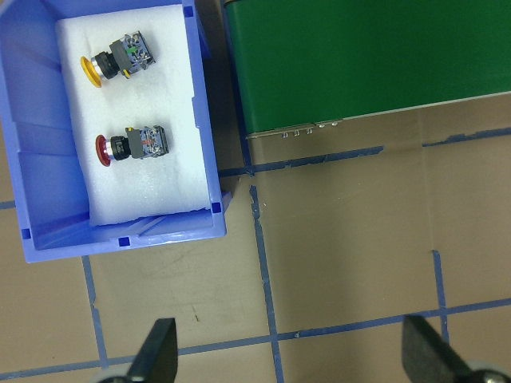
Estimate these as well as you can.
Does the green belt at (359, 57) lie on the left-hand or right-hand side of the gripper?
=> Right.
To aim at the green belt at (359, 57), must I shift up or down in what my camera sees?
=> Up.
